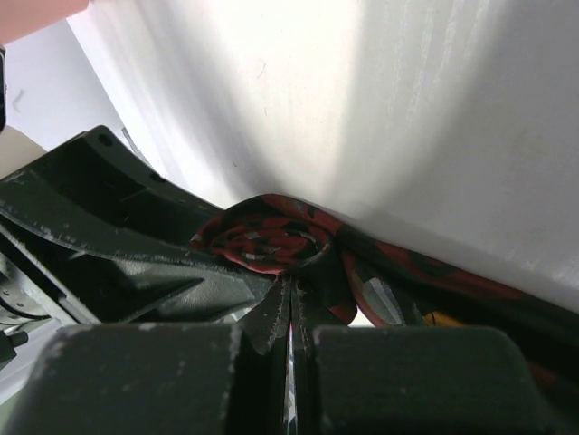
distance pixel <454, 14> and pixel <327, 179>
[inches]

Straight line: 3.2in.

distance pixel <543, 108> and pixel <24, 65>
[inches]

Straight line: 24.9in.

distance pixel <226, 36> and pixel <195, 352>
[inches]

Straight line: 5.5in.

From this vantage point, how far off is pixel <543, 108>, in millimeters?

Close to 63mm.

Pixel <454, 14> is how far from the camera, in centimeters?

Pixel <454, 14> sits about 6.5cm away.

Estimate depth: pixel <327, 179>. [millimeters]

About 142mm.

